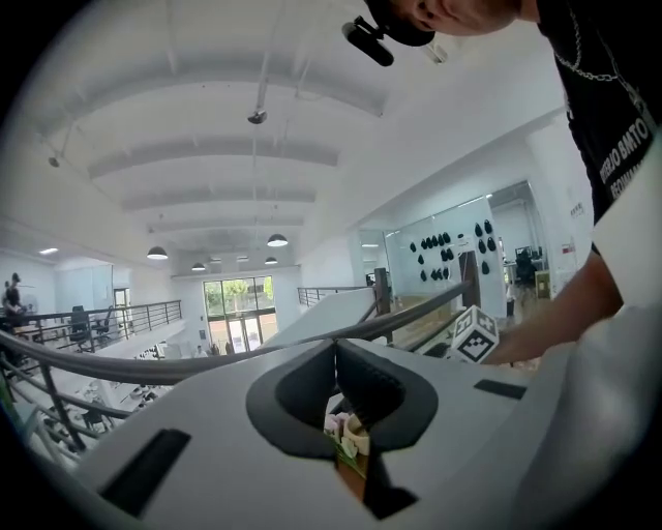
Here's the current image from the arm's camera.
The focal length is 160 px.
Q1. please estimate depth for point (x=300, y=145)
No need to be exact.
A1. 2.5 m or so.

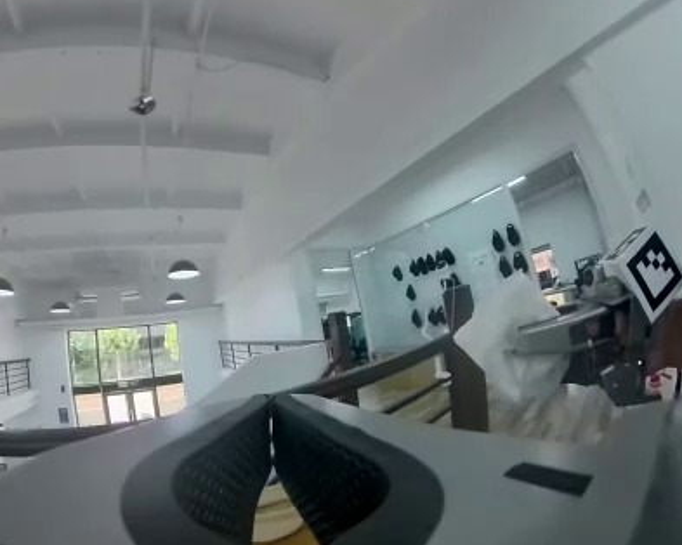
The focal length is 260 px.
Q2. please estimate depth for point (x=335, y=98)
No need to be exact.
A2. 2.3 m or so.

